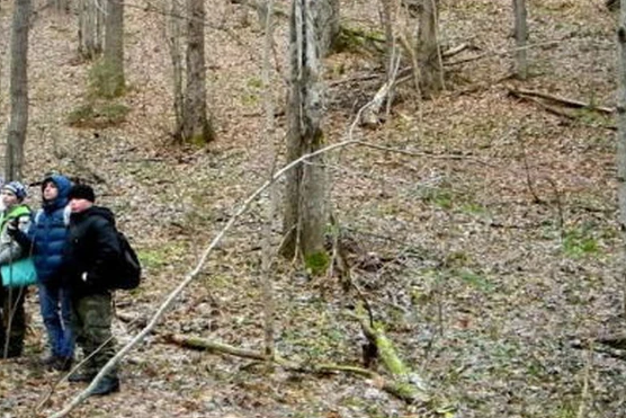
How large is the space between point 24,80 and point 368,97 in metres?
8.15

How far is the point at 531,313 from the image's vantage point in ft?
33.6

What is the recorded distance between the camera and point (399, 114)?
17841mm

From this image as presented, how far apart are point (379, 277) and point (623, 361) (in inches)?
122

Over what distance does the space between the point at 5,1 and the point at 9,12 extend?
2257mm

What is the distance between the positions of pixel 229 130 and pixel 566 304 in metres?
8.97

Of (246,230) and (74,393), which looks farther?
(246,230)

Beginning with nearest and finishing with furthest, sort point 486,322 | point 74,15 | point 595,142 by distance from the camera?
point 486,322
point 595,142
point 74,15

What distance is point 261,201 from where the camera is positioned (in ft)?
44.3

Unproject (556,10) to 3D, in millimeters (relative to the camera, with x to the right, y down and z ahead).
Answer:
(7832, -6406, 26120)

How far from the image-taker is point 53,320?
715cm

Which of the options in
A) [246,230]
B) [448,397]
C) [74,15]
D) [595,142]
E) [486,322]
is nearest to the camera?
[448,397]

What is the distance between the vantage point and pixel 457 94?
18.8 metres

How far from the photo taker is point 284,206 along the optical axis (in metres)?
11.5

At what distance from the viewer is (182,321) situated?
29.5 ft

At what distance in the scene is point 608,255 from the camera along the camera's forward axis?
12.3m

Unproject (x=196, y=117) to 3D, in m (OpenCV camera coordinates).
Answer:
(-2.42, -1.90, 16.41)

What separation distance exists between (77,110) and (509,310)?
11558 mm

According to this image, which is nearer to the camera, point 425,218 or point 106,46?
point 425,218

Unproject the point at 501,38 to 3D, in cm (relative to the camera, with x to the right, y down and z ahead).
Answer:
(534, -485, 2295)

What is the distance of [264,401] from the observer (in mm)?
7036

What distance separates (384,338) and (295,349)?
3.20 ft

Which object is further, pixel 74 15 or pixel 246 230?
pixel 74 15
